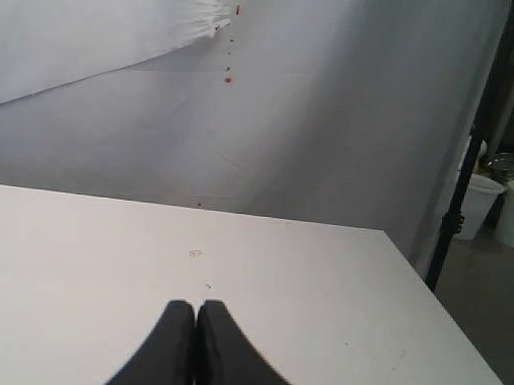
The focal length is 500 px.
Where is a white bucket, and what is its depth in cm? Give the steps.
Location: (484, 189)
Opposite edges: (470, 239), (489, 178)
Span in the image = sqrt((489 - 470)^2 + (239 - 178)^2) = 64 px
Actual span: about 32.0 cm
Depth = focal length * actual span / span in the image = 500 * 32.0 / 64 = 250.0 cm
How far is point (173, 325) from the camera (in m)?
0.100
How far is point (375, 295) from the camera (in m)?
0.576
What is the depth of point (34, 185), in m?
1.011
